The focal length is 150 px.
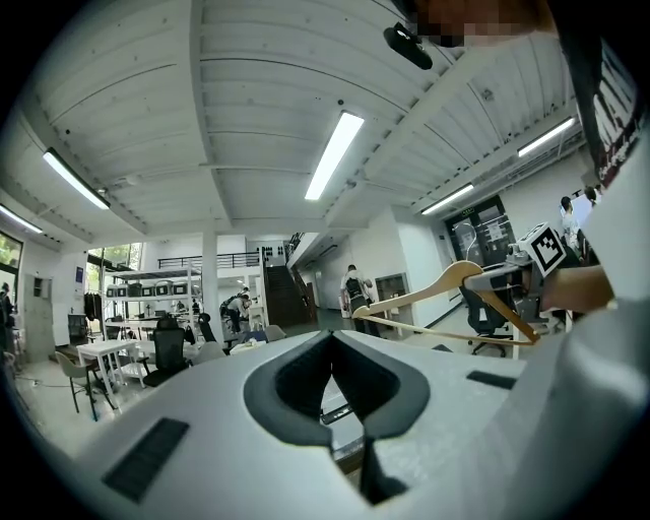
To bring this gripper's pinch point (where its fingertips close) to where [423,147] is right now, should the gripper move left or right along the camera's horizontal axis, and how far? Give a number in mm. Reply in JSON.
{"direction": "right", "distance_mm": 1295}

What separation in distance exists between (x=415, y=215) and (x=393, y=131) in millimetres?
2549

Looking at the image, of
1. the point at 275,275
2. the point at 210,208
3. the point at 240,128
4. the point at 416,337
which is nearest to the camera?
the point at 240,128

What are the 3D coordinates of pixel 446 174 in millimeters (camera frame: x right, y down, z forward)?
(2177, -1534, 2165)

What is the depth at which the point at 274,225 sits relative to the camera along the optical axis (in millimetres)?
3005

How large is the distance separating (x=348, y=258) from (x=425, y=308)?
2.418 meters

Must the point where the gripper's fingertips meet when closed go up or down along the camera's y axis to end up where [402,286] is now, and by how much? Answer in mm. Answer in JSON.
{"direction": "down", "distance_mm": 533}

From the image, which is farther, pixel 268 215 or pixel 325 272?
pixel 325 272

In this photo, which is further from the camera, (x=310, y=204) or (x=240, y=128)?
(x=310, y=204)

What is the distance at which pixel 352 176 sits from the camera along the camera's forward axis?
2.129 m

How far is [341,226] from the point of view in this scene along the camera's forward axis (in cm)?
353.7

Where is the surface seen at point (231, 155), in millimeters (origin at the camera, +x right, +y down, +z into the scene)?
(-1077, -1157, 1374)

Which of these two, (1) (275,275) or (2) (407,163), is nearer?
(2) (407,163)

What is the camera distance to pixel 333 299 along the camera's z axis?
16.236ft

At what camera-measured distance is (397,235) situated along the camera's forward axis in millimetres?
3034

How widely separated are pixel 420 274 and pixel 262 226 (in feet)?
11.317

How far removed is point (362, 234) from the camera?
13.263 feet

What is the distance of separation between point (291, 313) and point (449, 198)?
16.424 feet

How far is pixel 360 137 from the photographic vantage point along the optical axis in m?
1.452

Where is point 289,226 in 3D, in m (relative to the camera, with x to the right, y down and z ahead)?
(-0.770, -0.658, 3.129)

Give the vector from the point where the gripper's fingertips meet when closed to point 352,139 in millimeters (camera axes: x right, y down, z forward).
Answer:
(217, -1072, 1003)

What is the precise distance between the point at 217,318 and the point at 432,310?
13.882 feet

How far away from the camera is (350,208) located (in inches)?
123.05

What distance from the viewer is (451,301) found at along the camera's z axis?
325.3 centimetres

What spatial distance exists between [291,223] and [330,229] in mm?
877

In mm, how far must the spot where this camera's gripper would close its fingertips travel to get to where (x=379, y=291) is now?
3752

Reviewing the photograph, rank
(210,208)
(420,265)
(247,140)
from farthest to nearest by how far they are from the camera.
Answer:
1. (420,265)
2. (210,208)
3. (247,140)
